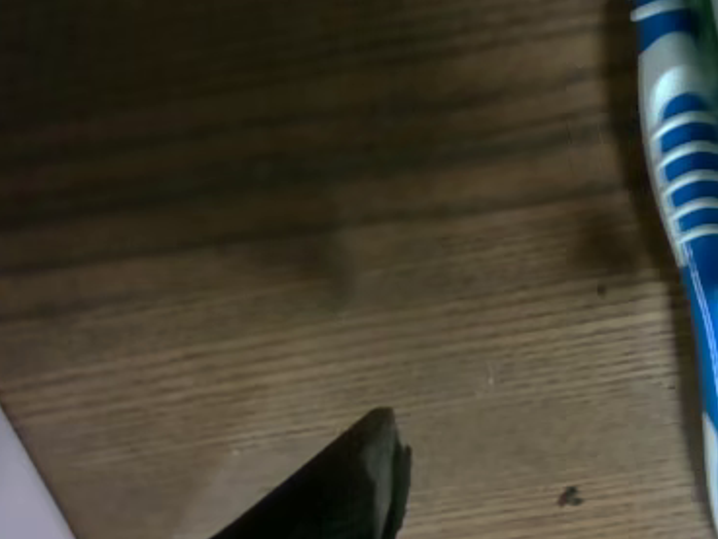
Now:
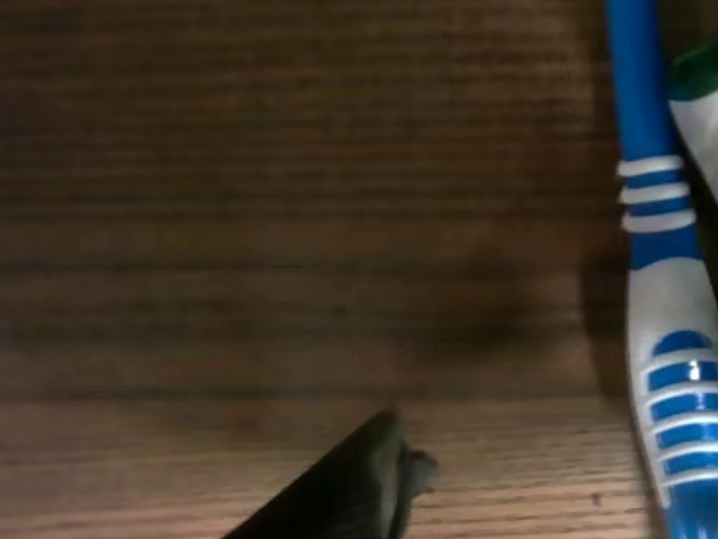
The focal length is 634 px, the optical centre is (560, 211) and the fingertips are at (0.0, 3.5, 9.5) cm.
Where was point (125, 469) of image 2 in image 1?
[225, 306]
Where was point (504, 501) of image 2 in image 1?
[526, 300]
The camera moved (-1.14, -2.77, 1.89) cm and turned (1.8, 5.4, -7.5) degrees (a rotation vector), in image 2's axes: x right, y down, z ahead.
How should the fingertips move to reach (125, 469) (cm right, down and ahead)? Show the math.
Same point in image 1: (225, 306)
Lens distortion: small
With the camera's turn undone = (225, 306) rotated by (-1.8, -5.4, 7.5) degrees = (131, 281)
Disparity in y = 281 - 469 = -188 px
Pixels from centre = 281 - 211 = 70 px
Depth = (focal length × move down - pixels from centre × move ahead) / disparity = (634 × (-2.77) - 70 × 1.89) / (-188) = (-1756.18 - 132.3) / (-188) = -1888.48 / (-188) = 10.0 cm
Right of the camera = (x - centre x) × depth / focal length = (125 - 560) × 10.0 / 634 = -6.9 cm
Down from the camera = (y - centre y) × depth / focal length = (469 - 211) × 10.0 / 634 = 4.1 cm
From the fingertips = (right, down, depth) - fingertips = (-6.9, 4.1, 10.0) - (0.0, 3.5, 9.5) = (-6.9, 0.6, 0.5) cm
Is that point where the fingertips would close? no
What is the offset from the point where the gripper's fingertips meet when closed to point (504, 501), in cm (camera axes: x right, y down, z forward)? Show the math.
Same point in image 1: (526, 300)
Lens distortion: small
With the camera's turn undone = (526, 300) rotated by (-1.8, -5.4, 7.5) degrees = (453, 312)
Disparity in y = 312 - 501 = -189 px
Pixels from centre = 312 - 211 = 101 px
Depth = (focal length × move down - pixels from centre × move ahead) / disparity = (634 × (-2.77) - 101 × 1.89) / (-189) = (-1756.18 - 190.89) / (-189) = -1947.07 / (-189) = 10.3 cm
Right of the camera = (x - centre x) × depth / focal length = (504 - 560) × 10.3 / 634 = -0.9 cm
Down from the camera = (y - centre y) × depth / focal length = (501 - 211) × 10.3 / 634 = 4.7 cm
From the fingertips = (right, down, depth) - fingertips = (-0.9, 4.7, 10.3) - (0.0, 3.5, 9.5) = (-0.9, 1.2, 0.8) cm
Is that point where the fingertips would close? maybe
